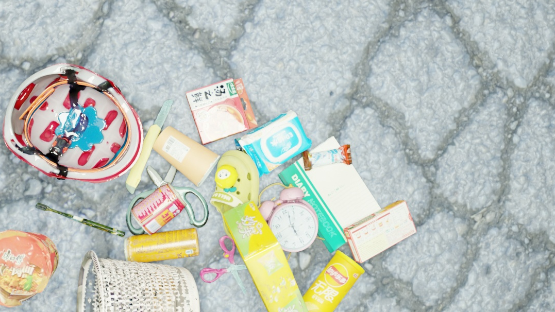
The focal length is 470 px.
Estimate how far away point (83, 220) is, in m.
0.956
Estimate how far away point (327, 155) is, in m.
0.992
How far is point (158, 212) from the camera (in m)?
0.905
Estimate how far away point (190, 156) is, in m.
0.923
